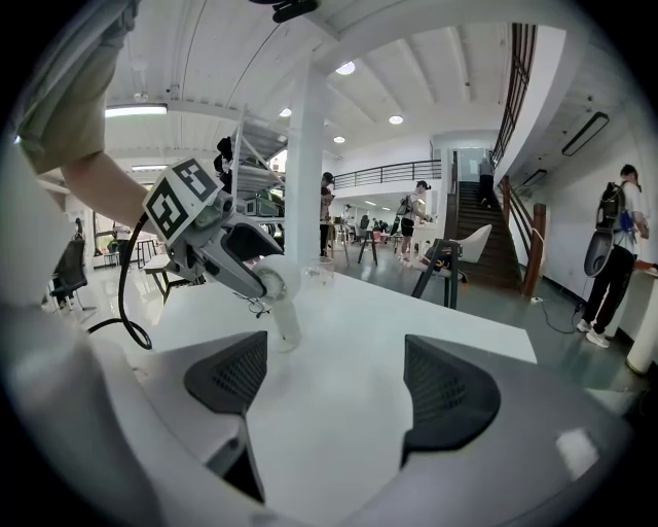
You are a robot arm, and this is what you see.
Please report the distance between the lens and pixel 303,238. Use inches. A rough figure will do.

Approximately 51 inches

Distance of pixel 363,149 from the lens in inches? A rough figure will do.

Approximately 247 inches

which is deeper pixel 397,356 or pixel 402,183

Pixel 402,183

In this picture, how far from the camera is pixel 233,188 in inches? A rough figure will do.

Approximately 40 inches

